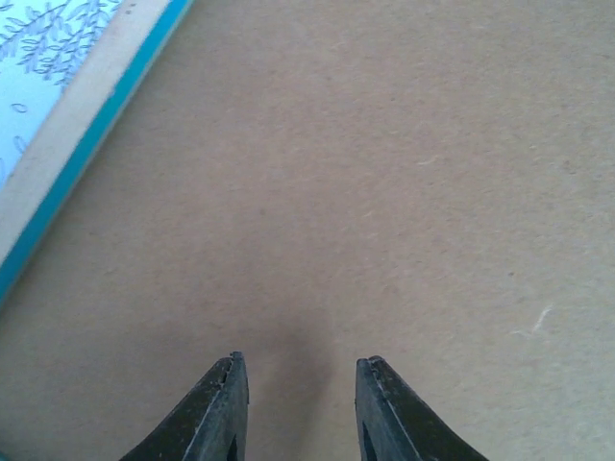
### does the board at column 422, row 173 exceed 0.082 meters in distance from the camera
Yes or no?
Yes

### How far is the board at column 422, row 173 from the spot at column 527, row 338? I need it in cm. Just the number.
5.8

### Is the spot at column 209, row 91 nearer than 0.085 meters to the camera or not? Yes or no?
No

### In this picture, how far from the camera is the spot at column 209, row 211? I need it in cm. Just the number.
13.6

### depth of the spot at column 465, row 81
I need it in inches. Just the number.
5.5

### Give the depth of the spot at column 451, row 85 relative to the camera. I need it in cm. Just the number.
13.9

